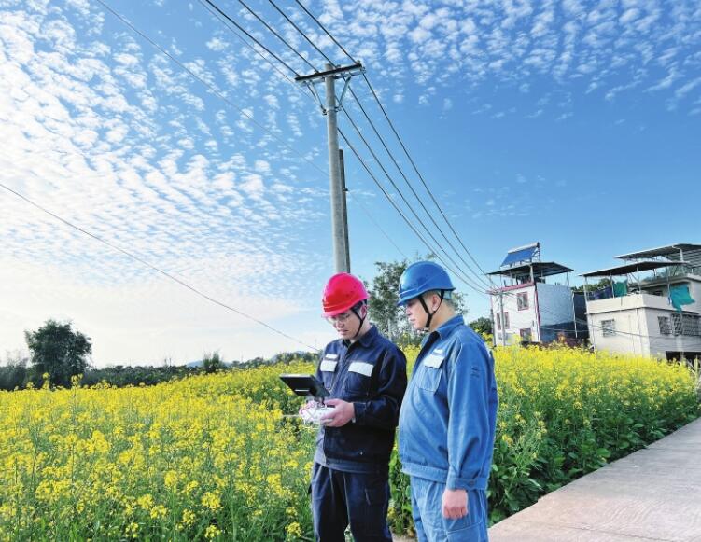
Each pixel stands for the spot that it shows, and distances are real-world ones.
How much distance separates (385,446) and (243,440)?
85.4 inches

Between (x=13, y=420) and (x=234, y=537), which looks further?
(x=13, y=420)

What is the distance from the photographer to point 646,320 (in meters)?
26.7

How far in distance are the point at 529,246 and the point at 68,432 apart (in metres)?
29.1

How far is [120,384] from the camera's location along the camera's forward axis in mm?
16125

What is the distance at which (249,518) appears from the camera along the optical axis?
328 cm

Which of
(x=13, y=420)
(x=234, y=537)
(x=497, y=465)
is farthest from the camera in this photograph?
(x=13, y=420)

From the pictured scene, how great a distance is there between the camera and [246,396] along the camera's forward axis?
10039 mm

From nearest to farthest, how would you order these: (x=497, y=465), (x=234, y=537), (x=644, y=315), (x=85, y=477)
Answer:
(x=234, y=537)
(x=85, y=477)
(x=497, y=465)
(x=644, y=315)

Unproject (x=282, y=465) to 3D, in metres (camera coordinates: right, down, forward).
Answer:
(-0.49, 1.40, 3.94)

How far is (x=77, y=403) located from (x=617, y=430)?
6.65 meters

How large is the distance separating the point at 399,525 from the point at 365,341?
219cm

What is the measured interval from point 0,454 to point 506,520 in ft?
12.9

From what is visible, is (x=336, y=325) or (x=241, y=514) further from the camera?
(x=241, y=514)

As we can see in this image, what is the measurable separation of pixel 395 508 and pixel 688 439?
15.6 ft

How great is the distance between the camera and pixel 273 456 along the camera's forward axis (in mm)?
4012

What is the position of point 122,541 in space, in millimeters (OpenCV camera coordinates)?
(-1301, 1546, 3131)

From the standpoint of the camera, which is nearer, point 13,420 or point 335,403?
point 335,403

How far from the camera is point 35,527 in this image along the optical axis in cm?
296

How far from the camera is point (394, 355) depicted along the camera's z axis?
8.45 feet

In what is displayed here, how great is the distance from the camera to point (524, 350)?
8.19 m

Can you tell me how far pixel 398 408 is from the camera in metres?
2.51

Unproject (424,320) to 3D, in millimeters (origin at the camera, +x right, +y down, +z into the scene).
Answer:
(302, 203, 2246)
